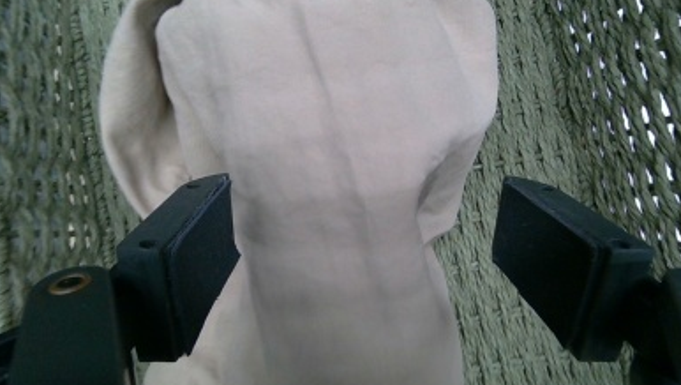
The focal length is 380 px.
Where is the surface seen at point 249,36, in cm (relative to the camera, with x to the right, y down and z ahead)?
(-2.4, -4.1, 10.1)

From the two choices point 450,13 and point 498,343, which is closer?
point 450,13

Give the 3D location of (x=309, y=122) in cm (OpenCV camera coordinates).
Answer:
(-0.8, -1.8, 10.0)

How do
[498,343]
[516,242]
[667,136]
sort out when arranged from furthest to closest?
[498,343] → [667,136] → [516,242]

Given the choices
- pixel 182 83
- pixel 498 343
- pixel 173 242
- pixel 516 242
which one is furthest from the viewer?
pixel 498 343

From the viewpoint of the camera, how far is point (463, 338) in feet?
0.628

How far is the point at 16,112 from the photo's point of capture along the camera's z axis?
154mm

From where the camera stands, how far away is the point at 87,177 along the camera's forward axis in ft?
0.638

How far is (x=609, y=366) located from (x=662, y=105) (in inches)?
4.97

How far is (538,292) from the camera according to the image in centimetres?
8.6

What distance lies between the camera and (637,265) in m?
0.069

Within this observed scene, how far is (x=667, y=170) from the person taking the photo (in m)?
0.145

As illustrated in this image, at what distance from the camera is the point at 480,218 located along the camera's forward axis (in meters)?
0.195

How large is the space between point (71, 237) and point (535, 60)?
0.246m

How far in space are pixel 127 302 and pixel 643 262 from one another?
95 millimetres

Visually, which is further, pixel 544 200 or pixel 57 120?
pixel 57 120

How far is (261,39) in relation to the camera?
0.101 m

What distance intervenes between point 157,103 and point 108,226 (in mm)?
92

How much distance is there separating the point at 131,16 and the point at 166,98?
31 millimetres

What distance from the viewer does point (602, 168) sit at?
0.178 m

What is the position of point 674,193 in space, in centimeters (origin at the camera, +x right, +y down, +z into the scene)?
(12.7, 0.0, 14.4)

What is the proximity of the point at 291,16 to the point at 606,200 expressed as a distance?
0.167m

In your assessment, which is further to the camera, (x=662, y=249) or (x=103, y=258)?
(x=103, y=258)
